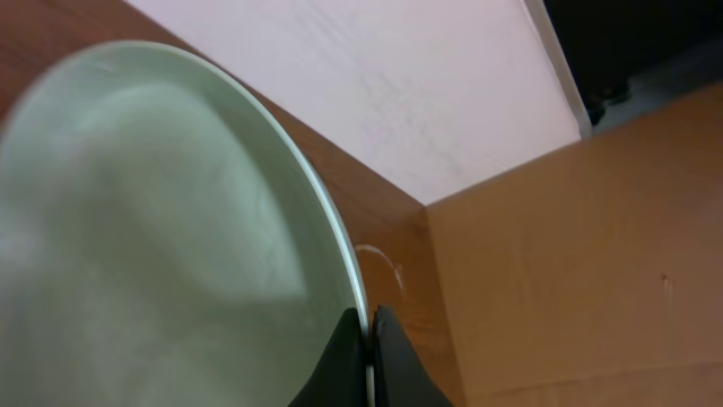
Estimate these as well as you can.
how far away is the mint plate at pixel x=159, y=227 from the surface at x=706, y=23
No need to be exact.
Roughly 816 mm
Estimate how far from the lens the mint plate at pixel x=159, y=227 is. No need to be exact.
Roughly 127 mm
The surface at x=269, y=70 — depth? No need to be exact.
Roughly 531 mm
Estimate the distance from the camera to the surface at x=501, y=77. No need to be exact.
Roughly 584 mm
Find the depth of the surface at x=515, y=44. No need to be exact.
Roughly 537 mm
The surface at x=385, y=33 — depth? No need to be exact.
Roughly 500 mm
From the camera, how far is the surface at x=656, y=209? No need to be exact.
Roughly 593 mm
